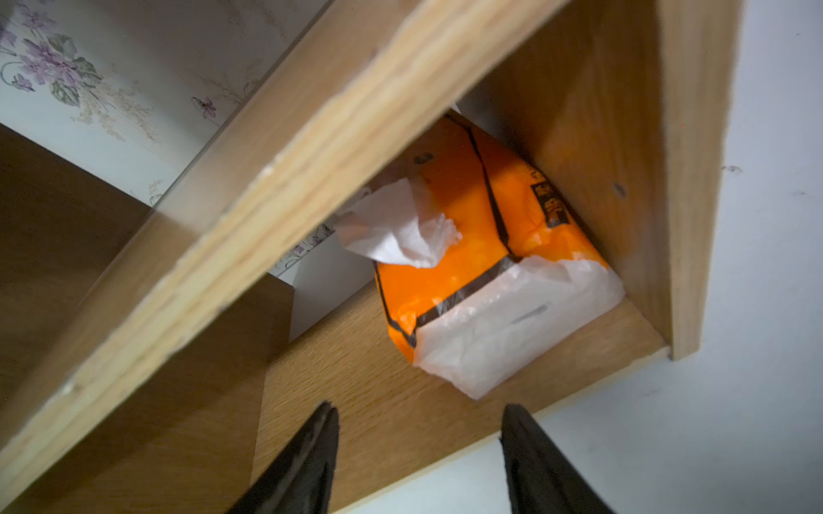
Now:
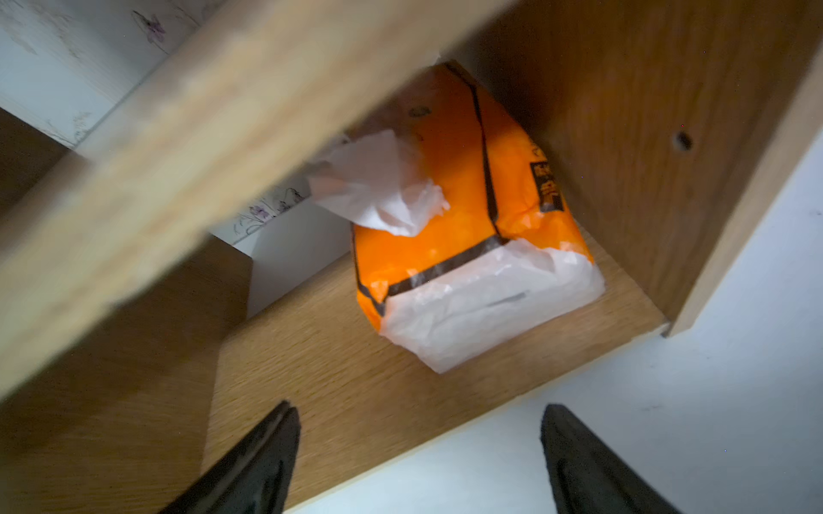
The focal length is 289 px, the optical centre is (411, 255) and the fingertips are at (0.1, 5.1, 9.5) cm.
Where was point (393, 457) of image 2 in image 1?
[409, 474]
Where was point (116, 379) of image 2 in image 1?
[184, 397]
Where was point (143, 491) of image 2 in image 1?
[205, 496]
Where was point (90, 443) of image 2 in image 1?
[165, 452]
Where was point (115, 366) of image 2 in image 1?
[183, 386]
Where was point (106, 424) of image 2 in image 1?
[177, 436]
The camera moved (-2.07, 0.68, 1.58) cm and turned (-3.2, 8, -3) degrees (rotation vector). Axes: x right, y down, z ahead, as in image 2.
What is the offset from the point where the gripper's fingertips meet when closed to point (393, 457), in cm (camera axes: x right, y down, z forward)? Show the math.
Same point in image 1: (409, 474)
Lens distortion: small
With the camera's turn undone = (409, 474) rotated by (3.2, -8, 3) degrees = (358, 451)
Shift in x = 358 − 393 = -35 px
Pixels from centre = 358 − 411 = -53 px
Depth = (focal length × move right − pixels from centre × move ahead) / shift = (289 × (-2.07) − (-53) × 1.58) / (-35) = (-598.23 − (-83.74)) / (-35) = -514.49 / (-35) = 14.7 cm
Right of the camera ≈ -0.9 cm
Down from the camera ≈ 9.6 cm
Offset = (right, down, depth) − fingertips = (-0.9, 9.6, 14.7) − (0.1, 5.1, 9.5) = (-1.0, 4.5, 5.2) cm
Between the fingers? no
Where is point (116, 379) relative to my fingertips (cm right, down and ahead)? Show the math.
Same point in image 1: (184, 397)
Lens distortion: small
With the camera's turn undone = (184, 397) rotated by (3.2, -8, 3) degrees = (110, 381)
Shift in x = 110 − 116 = -6 px, too small to triangulate
Estimated depth ≈ 18.6 cm
Right of the camera ≈ -19.1 cm
Down from the camera ≈ 7.4 cm
Offset = (right, down, depth) − fingertips = (-19.1, 7.4, 18.6) − (0.1, 5.1, 9.5) = (-19.2, 2.3, 9.1) cm
Between the fingers? no
